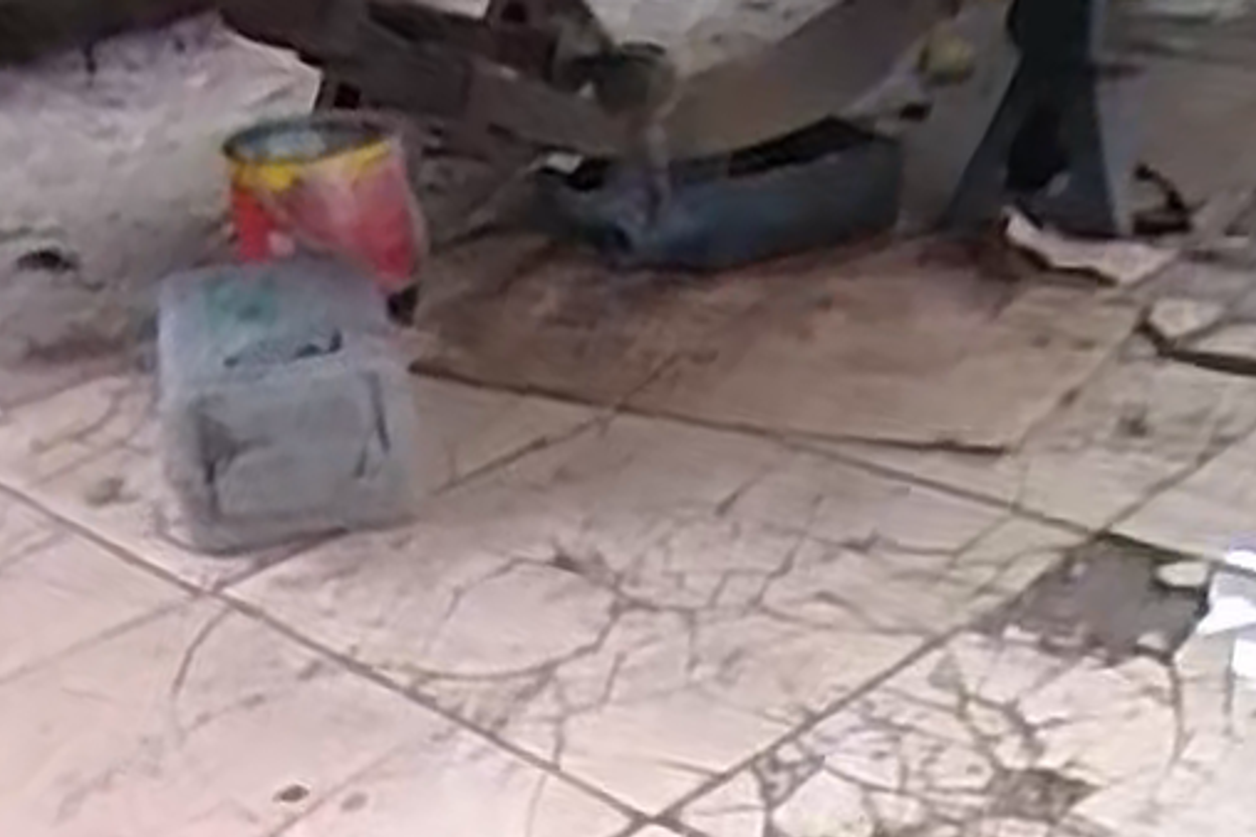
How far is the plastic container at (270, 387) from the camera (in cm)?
126.9
